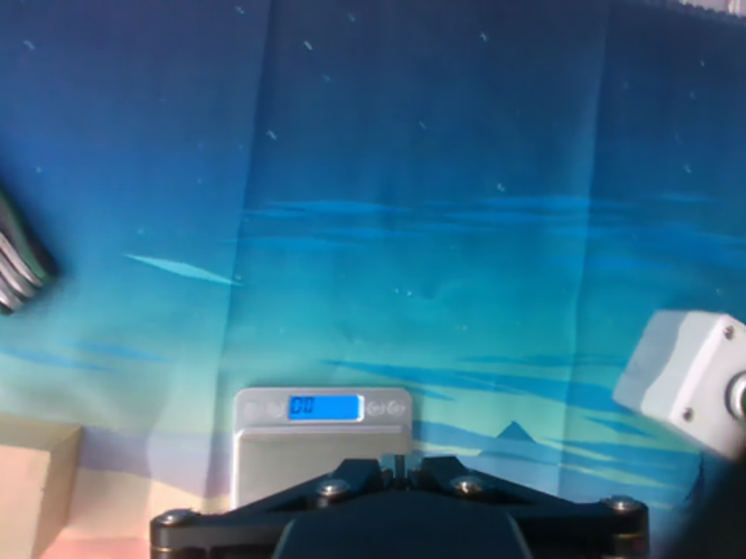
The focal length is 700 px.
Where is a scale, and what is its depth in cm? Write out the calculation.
Position in the image: (303, 427)
Endpoints: (233, 447), (411, 447)
Span in the image = 411 - 233 = 178 px
True span: about 10.4 cm
Depth = focal length * true span / span in the image = 700 * 10.4 / 178 = 40.9 cm
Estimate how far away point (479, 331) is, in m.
0.444
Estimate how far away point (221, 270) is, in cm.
41.5
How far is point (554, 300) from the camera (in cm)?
45.3
